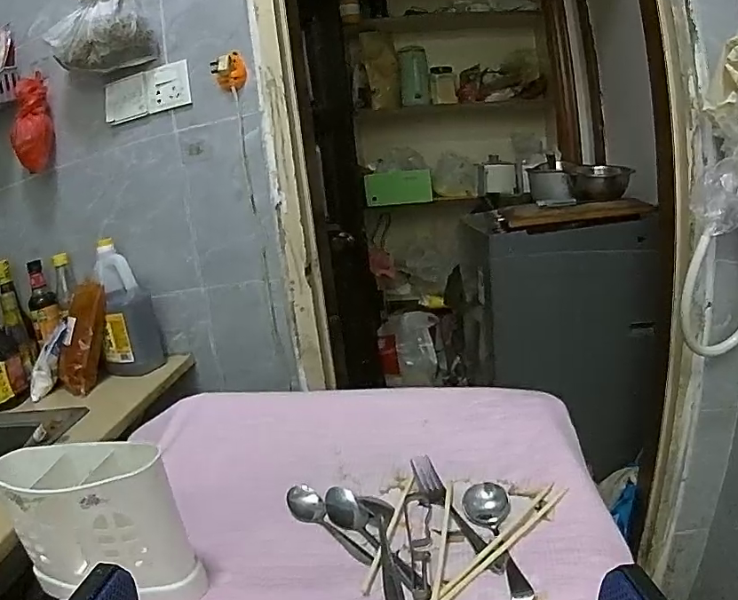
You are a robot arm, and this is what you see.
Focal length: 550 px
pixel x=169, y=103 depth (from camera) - 35.2 inches.
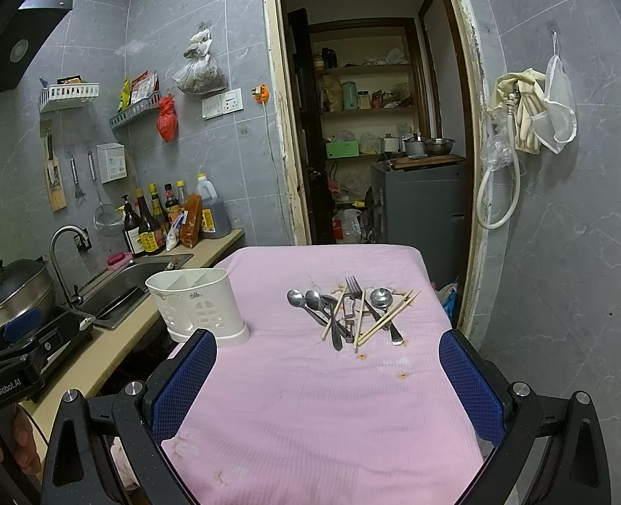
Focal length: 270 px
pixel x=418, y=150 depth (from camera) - 54.0 inches.
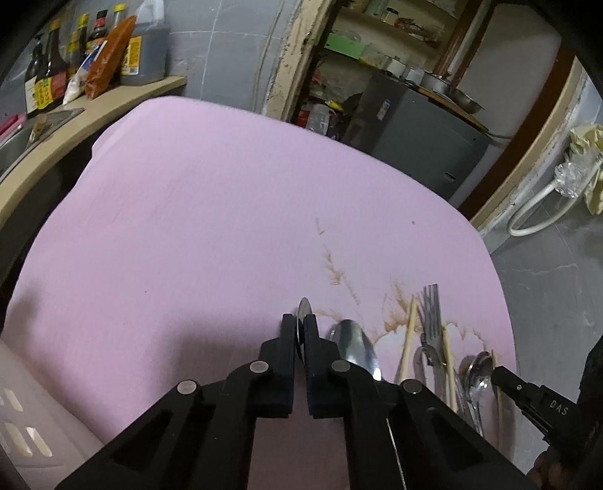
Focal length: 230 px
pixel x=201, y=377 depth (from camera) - 4.0 inches.
